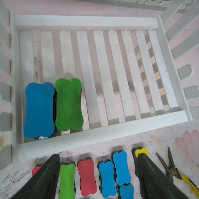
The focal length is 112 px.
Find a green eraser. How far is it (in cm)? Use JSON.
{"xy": [68, 104], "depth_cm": 15.7}
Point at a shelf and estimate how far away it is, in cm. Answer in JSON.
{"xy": [103, 133], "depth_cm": 16.7}
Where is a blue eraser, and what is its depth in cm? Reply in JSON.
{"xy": [39, 110], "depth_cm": 15.0}
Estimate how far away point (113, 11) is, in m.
0.405
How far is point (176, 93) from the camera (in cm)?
21.3
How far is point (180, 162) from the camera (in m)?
0.334
